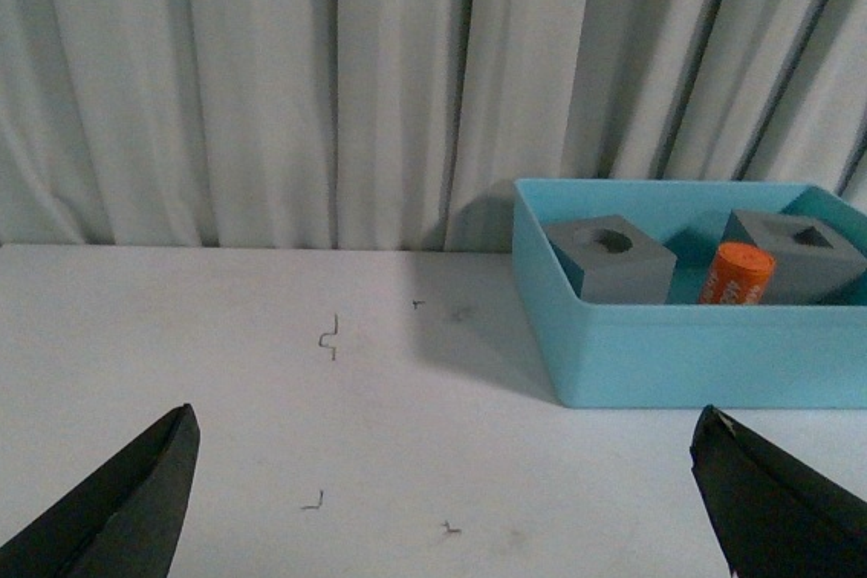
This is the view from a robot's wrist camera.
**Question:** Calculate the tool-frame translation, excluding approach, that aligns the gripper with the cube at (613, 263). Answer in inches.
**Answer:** The gripper should go 7.3 in right and 6.5 in down.

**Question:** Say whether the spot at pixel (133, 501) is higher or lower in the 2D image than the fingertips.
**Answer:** In the 2D image, the spot at pixel (133, 501) appears lower than the fingertips.

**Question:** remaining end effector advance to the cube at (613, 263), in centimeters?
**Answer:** 36.2 cm along the approach axis.

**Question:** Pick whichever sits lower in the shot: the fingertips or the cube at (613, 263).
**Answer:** The fingertips are lower in the shot.

